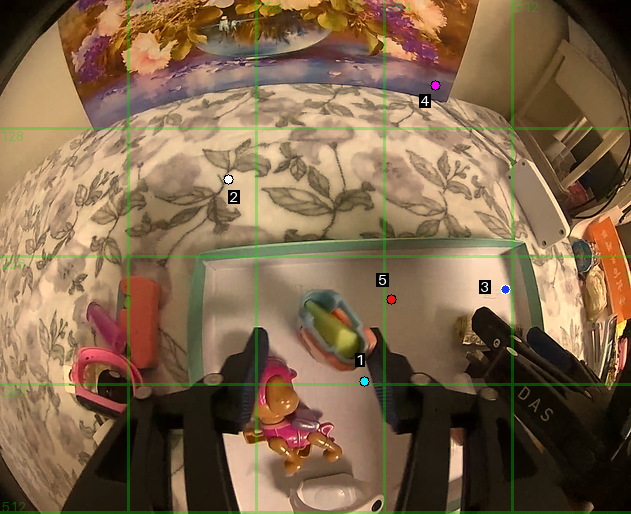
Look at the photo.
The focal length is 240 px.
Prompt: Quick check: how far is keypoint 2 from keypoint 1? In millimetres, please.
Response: 198

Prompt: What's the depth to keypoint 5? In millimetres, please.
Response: 173

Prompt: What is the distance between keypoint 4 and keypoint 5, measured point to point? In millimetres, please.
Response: 327

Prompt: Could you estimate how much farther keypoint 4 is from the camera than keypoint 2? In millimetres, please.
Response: 48

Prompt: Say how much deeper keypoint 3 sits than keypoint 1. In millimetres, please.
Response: 29

